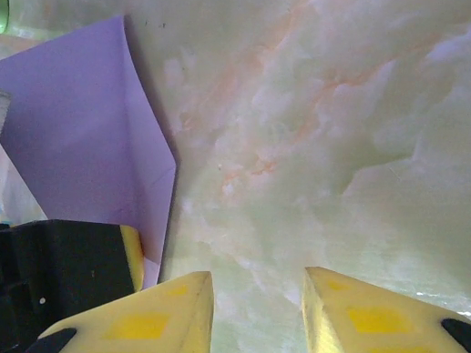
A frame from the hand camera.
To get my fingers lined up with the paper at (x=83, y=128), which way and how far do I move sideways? left by 9.9 cm
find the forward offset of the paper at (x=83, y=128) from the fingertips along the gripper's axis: 12.2 cm
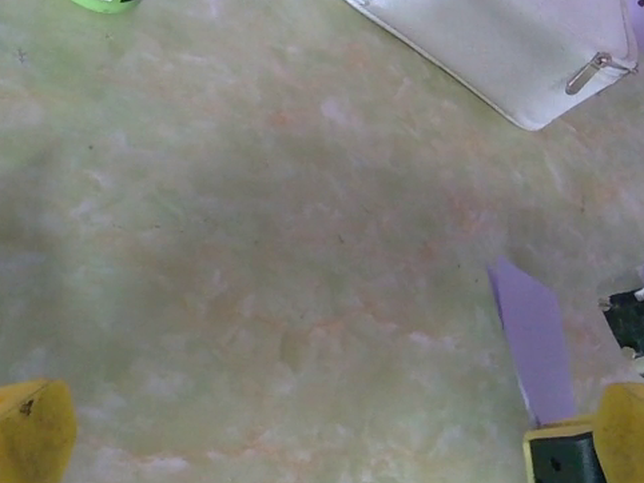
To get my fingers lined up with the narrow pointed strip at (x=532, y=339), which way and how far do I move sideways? right by 13.3 cm
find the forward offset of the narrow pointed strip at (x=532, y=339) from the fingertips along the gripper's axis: 20.0 cm
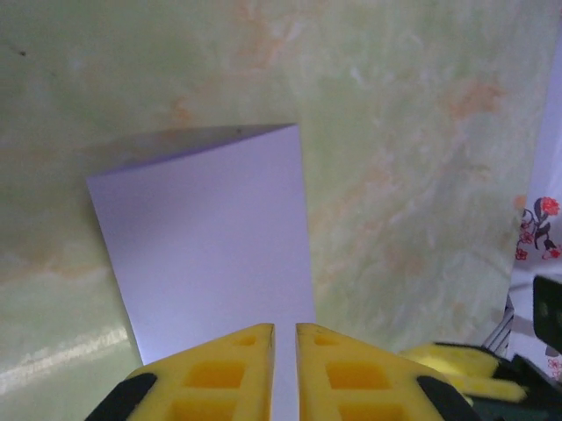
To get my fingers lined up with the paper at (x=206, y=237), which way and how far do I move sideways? left by 3.3 cm
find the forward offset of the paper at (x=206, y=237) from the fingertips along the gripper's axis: 5.1 cm
